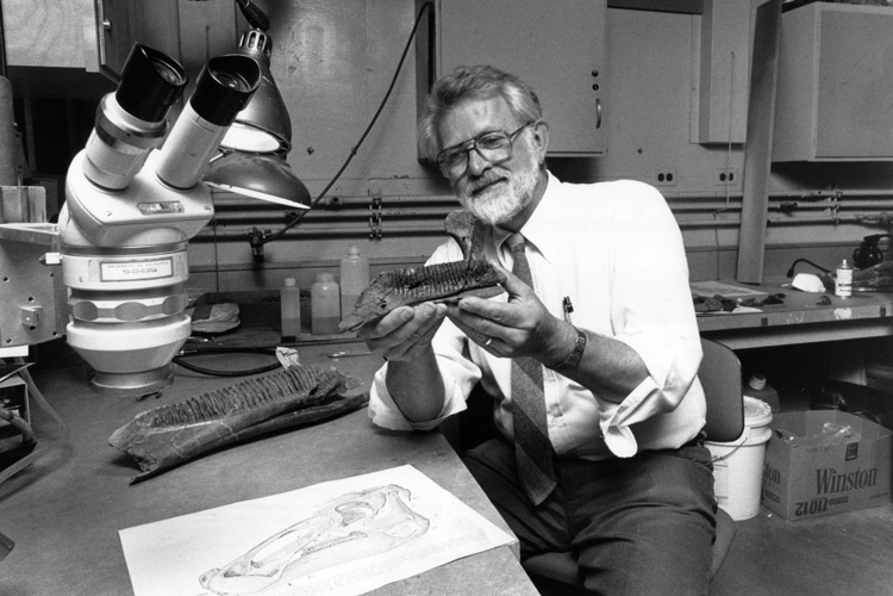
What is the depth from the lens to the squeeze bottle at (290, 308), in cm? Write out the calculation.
Opposite edges: (289, 277), (291, 340)
True size parallel to the image plane ≈ 20.5 cm
Size in the image = √((291 − 289)² + (340 − 277)²) = 63 px
Focal length ≈ 610 px
Distance from the camera = focal length × true size / size in the image = 610 × 20.5 / 63 = 198.5 cm
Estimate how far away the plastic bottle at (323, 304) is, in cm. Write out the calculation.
Opposite edges: (324, 272), (326, 336)
True size parallel to the image plane ≈ 21.3 cm
Size in the image = √((326 − 324)² + (336 − 272)²) = 64 px
Distance from the camera = focal length × true size / size in the image = 610 × 21.3 / 64 = 203.0 cm
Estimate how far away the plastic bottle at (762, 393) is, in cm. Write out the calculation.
Opposite edges: (744, 383), (780, 405)
True size parallel to the image plane ≈ 18.4 cm
Size in the image = √((780 − 744)² + (405 − 383)²) = 42 px
Distance from the camera = focal length × true size / size in the image = 610 × 18.4 / 42 = 267.2 cm
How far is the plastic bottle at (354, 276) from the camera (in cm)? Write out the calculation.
Opposite edges: (350, 246), (350, 312)
True size parallel to the image plane ≈ 23.2 cm
Size in the image = 312 − 246 = 66 px
Distance from the camera = focal length × true size / size in the image = 610 × 23.2 / 66 = 214.4 cm
